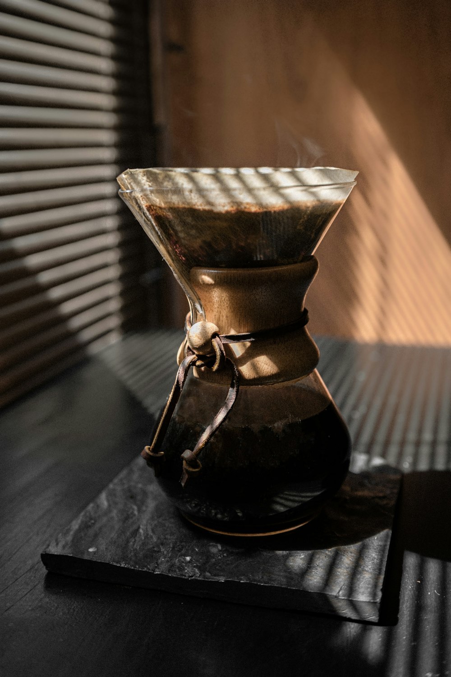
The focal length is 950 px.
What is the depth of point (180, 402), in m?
0.596
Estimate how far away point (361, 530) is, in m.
0.595
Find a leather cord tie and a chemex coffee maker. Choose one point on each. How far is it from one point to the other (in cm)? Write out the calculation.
Leather cord tie: at (214, 361), depth ≈ 55.5 cm
Chemex coffee maker: at (245, 343), depth ≈ 55.9 cm
Difference in the image plane ≈ 2.1 cm
Depth difference = 55.9 − 55.5 = 0.4 cm
Total distance = √(difference in the image plane² + depth difference²) = √(2.1² + 0.4²) = 2.1 cm
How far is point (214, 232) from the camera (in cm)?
53.9
